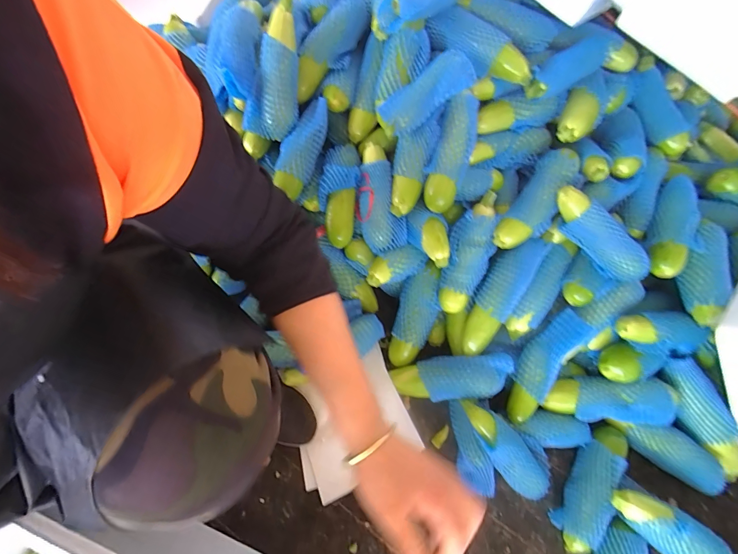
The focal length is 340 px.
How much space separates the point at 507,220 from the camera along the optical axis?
2.034 feet

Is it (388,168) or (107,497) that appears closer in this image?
(107,497)

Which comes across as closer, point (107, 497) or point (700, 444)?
point (107, 497)

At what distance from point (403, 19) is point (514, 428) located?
73.9 cm

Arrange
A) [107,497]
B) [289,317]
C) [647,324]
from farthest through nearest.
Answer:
1. [647,324]
2. [289,317]
3. [107,497]

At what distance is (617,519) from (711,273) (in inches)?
18.17

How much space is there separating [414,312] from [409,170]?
266 mm

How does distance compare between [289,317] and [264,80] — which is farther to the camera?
[264,80]

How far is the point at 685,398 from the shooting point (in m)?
0.643

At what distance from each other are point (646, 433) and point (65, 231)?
2.861ft

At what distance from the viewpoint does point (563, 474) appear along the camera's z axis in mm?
666

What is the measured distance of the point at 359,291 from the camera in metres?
0.724

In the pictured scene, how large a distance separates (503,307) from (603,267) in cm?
18.6

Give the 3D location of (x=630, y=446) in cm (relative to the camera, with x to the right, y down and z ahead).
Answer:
(50.6, 32.9, 66.7)

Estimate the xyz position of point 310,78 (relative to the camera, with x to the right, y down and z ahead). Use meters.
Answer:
(-0.114, -0.382, 0.664)

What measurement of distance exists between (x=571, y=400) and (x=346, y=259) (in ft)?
1.671

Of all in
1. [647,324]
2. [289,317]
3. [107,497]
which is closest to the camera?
[107,497]

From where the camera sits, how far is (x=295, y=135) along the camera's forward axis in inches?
25.27

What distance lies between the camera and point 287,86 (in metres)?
0.618

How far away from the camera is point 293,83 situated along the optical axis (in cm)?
63.0

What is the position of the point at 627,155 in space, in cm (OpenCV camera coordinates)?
(50.9, -24.0, 67.9)

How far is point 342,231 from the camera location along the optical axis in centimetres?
66.0

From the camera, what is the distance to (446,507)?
0.311 metres
